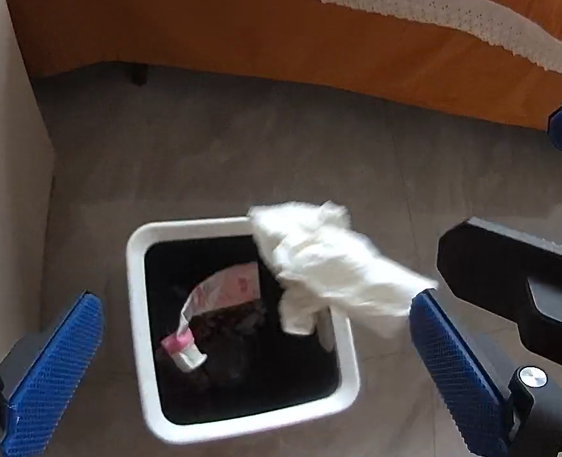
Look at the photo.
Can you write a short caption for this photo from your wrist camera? A gripper with blue pads holds a crumpled white tissue over a bin on a grey tiled floor.
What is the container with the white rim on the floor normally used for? It is normally used for holding rubbish.
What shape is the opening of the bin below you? Square with rounded corners
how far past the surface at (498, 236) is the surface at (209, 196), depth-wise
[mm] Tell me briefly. Looks like 638 millimetres.
